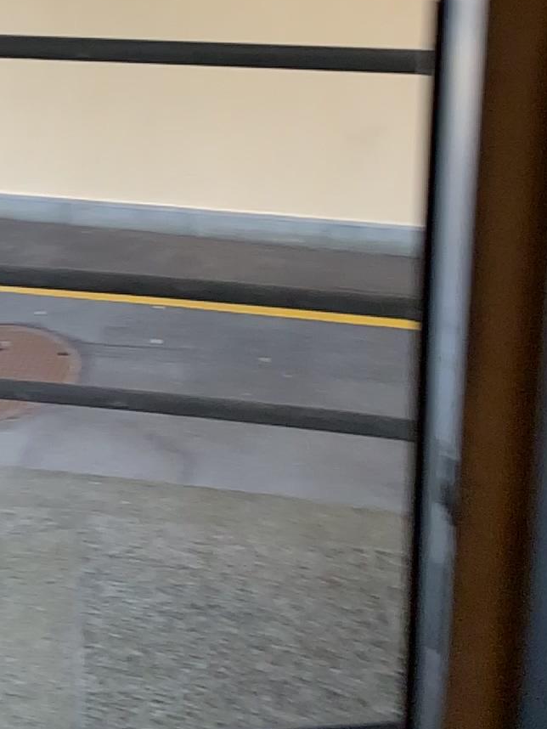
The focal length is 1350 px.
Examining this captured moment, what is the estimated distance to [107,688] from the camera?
223 cm

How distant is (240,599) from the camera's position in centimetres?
244

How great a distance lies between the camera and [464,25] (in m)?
0.74

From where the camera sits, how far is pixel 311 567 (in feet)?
8.28

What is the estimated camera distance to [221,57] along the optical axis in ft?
7.58

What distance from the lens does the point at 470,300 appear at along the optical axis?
813 millimetres

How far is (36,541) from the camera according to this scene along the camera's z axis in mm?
2581

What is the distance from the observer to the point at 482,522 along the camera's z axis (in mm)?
886

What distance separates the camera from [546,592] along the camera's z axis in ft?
3.02

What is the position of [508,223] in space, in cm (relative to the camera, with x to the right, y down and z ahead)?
(13, -8, 78)
